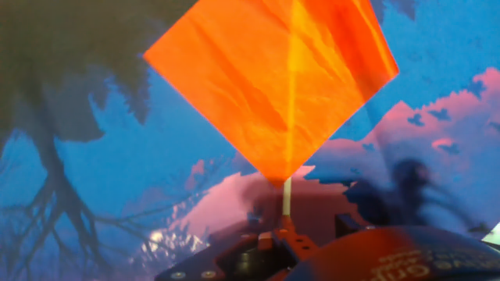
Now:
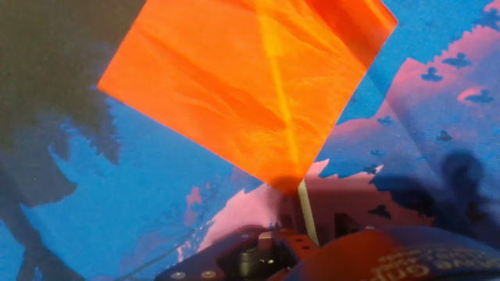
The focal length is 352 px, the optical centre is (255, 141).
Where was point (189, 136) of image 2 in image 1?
[207, 117]
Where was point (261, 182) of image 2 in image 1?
[255, 170]
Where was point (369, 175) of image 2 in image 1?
[344, 187]
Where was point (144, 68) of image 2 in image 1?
[185, 51]
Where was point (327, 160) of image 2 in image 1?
[314, 166]
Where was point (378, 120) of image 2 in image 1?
[363, 145]
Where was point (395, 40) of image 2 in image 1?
[395, 84]
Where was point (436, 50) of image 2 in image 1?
[425, 100]
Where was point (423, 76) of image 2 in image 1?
[409, 119]
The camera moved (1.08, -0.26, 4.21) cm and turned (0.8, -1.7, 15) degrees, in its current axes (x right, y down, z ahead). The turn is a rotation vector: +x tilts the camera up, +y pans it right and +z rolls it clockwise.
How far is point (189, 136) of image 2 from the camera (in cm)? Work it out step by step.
In image 1: (207, 117)
Lens distortion: small
With the camera's turn undone = (207, 117) rotated by (-0.8, 1.7, -15) degrees = (214, 134)
Shift in x = 214 - 189 = 25 px
Pixels from centre = 214 - 255 = -41 px
Depth = (focal length * move right - pixels from centre * move ahead) / shift = (352 * 1.08 - (-41) * 4.21) / 25 = (380.16 - (-172.61)) / 25 = 552.77 / 25 = 22.1 cm
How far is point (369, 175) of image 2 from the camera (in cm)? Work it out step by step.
In image 1: (344, 187)
Lens distortion: small
With the camera's turn undone = (344, 187) rotated by (-0.8, 1.7, -15) degrees = (365, 166)
Shift in y = 166 - 175 = -9 px, too small to triangulate
Depth by eye ≈ 22.5 cm
